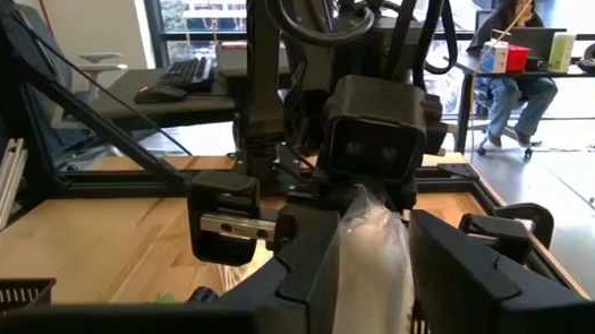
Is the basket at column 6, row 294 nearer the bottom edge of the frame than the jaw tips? Yes.
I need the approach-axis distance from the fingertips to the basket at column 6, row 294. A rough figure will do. Still 190 millimeters.
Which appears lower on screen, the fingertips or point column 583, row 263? In the photo, point column 583, row 263 appears lower than the fingertips.
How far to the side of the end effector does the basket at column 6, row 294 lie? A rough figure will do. Roughly 341 millimeters to the left for the basket at column 6, row 294.
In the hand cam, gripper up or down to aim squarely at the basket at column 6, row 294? Down in the wrist-cam view.
